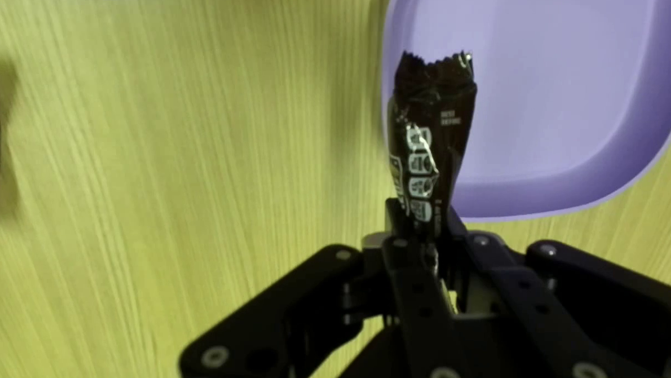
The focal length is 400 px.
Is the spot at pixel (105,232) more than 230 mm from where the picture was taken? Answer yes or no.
Yes.
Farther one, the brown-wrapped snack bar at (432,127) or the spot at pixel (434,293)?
The brown-wrapped snack bar at (432,127).
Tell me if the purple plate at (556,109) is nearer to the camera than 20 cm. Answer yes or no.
No.
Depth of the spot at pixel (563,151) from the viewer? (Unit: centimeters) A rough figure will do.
28 cm.
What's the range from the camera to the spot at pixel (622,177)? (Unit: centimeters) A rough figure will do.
27 cm.
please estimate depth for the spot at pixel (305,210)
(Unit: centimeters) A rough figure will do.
30 cm.
